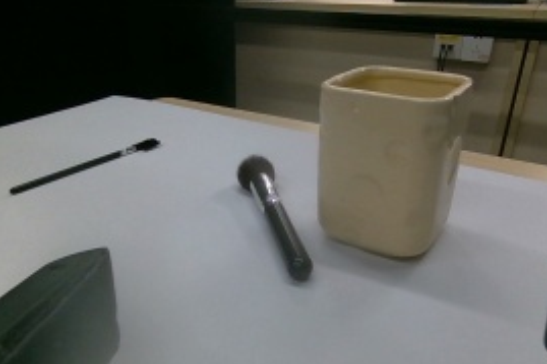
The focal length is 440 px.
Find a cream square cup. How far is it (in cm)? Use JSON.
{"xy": [393, 108], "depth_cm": 24.6}
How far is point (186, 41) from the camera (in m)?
1.328
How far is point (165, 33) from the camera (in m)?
1.280
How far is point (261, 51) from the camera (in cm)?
174.3
